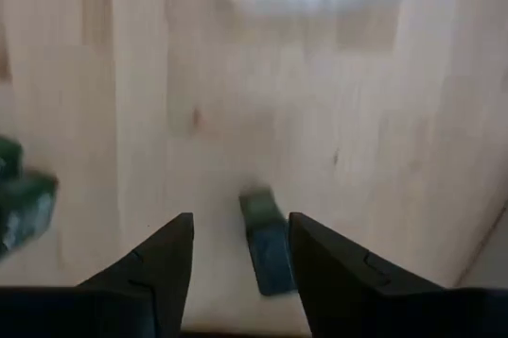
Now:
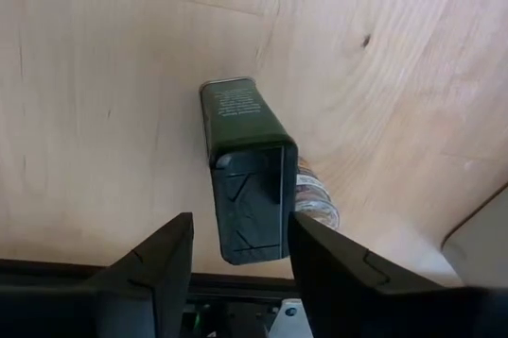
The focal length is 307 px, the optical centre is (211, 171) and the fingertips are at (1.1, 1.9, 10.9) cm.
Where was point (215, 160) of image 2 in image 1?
[250, 232]
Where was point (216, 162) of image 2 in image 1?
[250, 232]
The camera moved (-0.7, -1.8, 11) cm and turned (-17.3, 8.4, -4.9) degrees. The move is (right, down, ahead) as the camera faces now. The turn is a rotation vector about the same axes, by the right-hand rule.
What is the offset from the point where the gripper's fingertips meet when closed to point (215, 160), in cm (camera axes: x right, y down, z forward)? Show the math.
Same point in image 1: (250, 232)
Lens distortion: small
Without the rotation = (250, 232) rotated by (17.3, -8.4, 4.9) degrees = (203, 139)
Parallax in y = 139 - 160 = -21 px
Pixels from centre = 139 - 171 = -32 px
Depth = (focal length * move down - pixels from centre * move ahead) / parallax = (307 * (-1.8) - (-32) * 11) / (-21) = (-552.6 - (-352)) / (-21) = -200.6 / (-21) = 9.6 cm
Right of the camera = (x - centre x) * depth / focal length = (215 - 211) * 9.6 / 307 = 0.1 cm
Down from the camera = (y - centre y) * depth / focal length = (160 - 171) * 9.6 / 307 = -0.3 cm
From the fingertips = (right, down, depth) - fingertips = (0.1, -0.3, 9.6) - (1.1, 1.9, 10.9) = (-1.0, -2.2, -1.3) cm
Between the fingers? no
